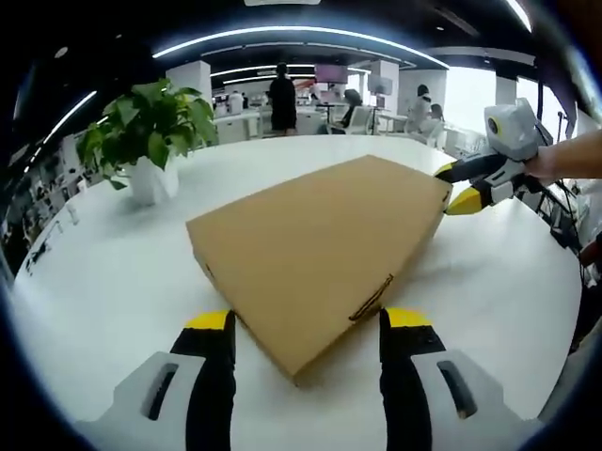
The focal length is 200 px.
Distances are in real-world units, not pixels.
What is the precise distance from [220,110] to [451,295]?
578.2cm

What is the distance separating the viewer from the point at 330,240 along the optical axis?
134 mm

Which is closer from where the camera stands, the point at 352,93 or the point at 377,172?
the point at 377,172

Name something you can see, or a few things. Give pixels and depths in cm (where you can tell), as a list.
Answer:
- shoe box (321, 254): 12.3 cm
- potted plant (150, 142): 25.1 cm
- white desk (114, 282)

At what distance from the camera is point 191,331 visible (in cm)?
7.7

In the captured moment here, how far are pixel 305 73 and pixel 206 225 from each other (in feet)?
22.83

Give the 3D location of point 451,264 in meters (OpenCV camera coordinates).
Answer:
(0.202, 0.057, 0.224)

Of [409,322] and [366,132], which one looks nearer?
[409,322]

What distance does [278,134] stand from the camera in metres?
2.56

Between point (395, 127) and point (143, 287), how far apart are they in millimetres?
4500

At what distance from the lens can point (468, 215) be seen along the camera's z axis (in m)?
0.33

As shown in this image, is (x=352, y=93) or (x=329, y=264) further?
(x=352, y=93)

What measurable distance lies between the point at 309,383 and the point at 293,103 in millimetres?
2833

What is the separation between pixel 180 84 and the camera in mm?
3320

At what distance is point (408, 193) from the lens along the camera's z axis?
195 millimetres

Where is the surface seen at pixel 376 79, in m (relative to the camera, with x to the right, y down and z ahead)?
(1.255, -2.640, 2.755)

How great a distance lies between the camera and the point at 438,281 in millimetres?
204

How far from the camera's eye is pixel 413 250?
0.13 m
